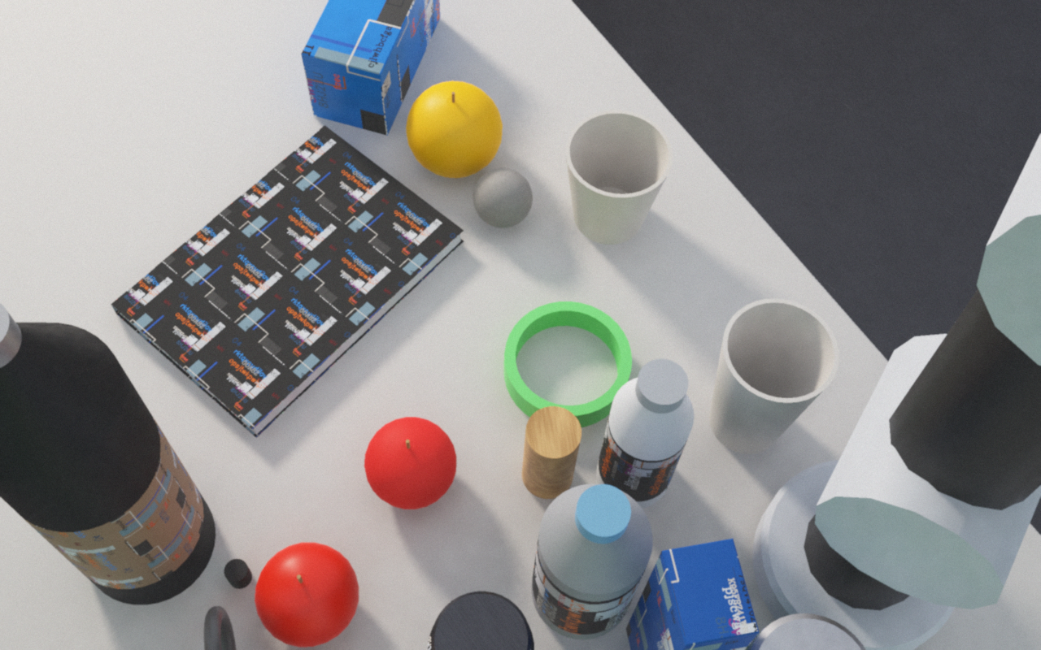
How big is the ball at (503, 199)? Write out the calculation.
Actual size ≈ 4.5 cm
Edges: (503, 168), (503, 227)
Size in the image = 227 - 168 = 59 px
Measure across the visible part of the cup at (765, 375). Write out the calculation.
Actual size ≈ 7.2 cm
Edges: (723, 335), (803, 411)
Size in the image = √((803 - 723)² + (411 - 335)²) = 110 px
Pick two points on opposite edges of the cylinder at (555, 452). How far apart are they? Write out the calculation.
Actual size ≈ 3.4 cm
Edges: (524, 450), (577, 455)
Size in the image = √((577 - 524)² + (455 - 450)²) = 53 px
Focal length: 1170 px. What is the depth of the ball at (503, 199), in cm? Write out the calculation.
Distance from the camera = focal length · actual size / size in the image = 1170 · 4.5 / 59 = 89.2 cm
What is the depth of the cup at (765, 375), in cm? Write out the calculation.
Distance from the camera = focal length · actual size / size in the image = 1170 · 7.2 / 110 = 76.6 cm
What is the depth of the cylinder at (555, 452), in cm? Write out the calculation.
Distance from the camera = focal length · actual size / size in the image = 1170 · 3.4 / 53 = 75.1 cm
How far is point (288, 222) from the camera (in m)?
0.895
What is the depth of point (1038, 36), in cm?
190.3
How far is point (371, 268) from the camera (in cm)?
87.8
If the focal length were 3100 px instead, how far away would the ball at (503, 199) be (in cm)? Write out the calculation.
Distance from the camera = focal length · actual size / size in the image = 3100 · 4.5 / 59 = 236.4 cm
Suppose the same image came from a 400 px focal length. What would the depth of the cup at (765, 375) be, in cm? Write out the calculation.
Distance from the camera = focal length · actual size / size in the image = 400 · 7.2 / 110 = 26.2 cm
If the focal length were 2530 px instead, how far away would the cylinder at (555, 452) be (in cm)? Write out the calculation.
Distance from the camera = focal length · actual size / size in the image = 2530 · 3.4 / 53 = 162.3 cm
